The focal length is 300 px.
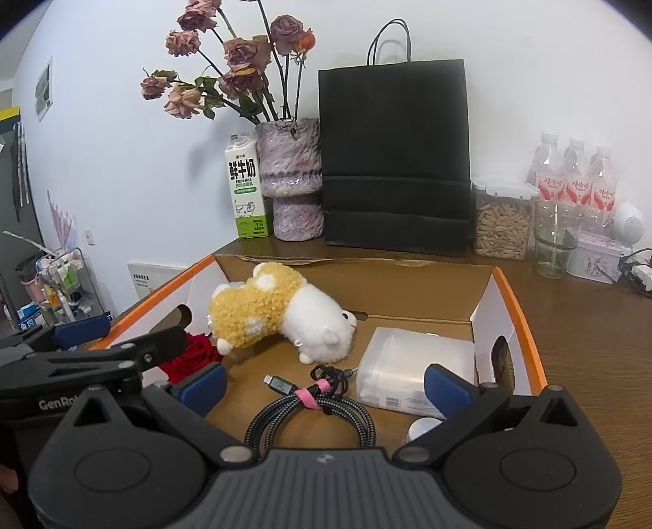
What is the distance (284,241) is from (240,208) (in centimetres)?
12.9

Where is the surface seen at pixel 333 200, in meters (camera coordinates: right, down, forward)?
(0.013, -0.166, 0.525)

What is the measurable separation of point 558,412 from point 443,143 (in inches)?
17.37

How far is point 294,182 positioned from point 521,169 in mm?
437

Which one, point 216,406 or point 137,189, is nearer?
point 216,406

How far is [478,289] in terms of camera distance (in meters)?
0.287

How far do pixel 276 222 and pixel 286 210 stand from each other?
45 millimetres

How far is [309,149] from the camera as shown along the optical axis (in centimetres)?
51.4

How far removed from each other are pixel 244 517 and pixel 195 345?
23.1 centimetres

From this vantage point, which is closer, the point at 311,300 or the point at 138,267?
the point at 311,300

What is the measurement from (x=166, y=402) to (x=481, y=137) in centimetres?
60.4

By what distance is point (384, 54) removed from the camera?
1.453 ft

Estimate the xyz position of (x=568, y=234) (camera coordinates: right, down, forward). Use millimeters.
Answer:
(392, -96, 370)

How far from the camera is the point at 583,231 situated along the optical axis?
0.365 meters

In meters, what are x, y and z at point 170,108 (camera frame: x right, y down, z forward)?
(-0.281, -0.334, 0.417)

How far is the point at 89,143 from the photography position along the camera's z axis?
0.888 m

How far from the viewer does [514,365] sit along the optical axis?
180 mm

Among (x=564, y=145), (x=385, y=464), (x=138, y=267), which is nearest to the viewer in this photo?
(x=385, y=464)

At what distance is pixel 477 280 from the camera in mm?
284

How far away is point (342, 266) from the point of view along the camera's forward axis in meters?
0.322

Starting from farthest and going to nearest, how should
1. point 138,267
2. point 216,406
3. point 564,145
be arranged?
point 138,267, point 564,145, point 216,406

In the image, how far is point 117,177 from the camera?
0.908 metres

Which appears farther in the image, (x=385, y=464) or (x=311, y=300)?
(x=311, y=300)
